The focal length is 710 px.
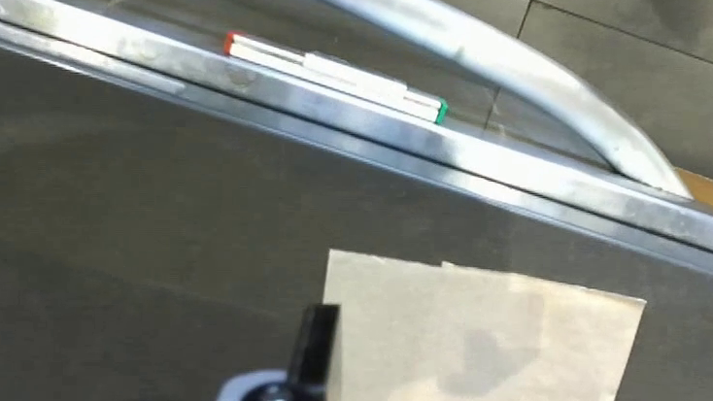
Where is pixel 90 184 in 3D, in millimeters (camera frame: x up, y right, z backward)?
(5, -104, -288)

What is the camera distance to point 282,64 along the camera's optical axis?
327 millimetres

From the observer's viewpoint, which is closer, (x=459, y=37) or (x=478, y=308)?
(x=478, y=308)

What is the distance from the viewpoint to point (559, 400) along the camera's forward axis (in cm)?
29.4

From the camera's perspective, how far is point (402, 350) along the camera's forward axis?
294mm

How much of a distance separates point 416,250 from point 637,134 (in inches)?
5.74

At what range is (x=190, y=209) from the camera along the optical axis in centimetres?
28.7

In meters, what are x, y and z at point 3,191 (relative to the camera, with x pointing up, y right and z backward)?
(0.003, -0.138, -0.291)

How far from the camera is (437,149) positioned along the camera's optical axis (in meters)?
0.318

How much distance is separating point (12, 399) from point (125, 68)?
0.493ft

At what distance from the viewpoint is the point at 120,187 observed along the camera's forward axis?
287mm

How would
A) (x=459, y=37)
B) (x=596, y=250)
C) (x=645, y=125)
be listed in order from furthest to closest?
1. (x=645, y=125)
2. (x=459, y=37)
3. (x=596, y=250)

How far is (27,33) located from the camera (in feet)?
1.008

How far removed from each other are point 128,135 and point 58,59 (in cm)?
3.7

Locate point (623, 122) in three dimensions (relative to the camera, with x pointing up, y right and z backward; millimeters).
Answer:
(39, 133, -351)

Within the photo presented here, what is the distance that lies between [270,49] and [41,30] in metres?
0.097

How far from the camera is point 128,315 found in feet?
0.982

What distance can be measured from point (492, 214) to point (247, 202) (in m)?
0.097

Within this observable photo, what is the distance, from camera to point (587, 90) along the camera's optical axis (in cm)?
35.0

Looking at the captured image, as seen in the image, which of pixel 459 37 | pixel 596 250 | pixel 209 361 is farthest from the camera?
pixel 459 37

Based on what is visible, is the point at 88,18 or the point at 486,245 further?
the point at 88,18

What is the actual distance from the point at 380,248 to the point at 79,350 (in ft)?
0.443

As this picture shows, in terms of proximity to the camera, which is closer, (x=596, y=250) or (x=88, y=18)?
(x=596, y=250)
